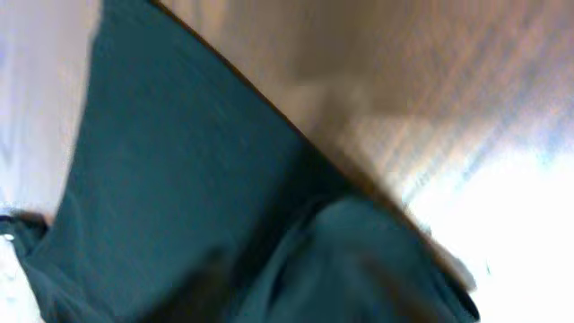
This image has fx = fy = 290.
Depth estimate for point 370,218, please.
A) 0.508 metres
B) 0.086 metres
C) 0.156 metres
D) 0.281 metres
C

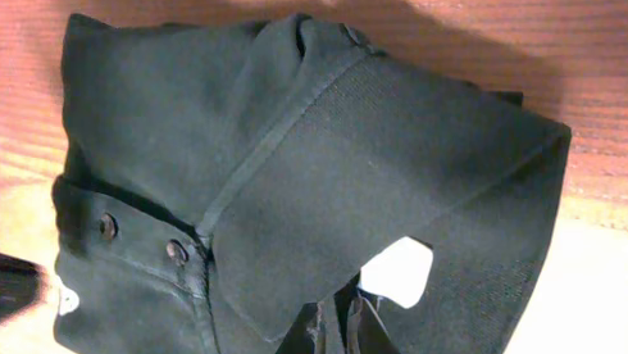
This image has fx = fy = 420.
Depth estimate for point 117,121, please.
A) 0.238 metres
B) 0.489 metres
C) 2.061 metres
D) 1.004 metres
A

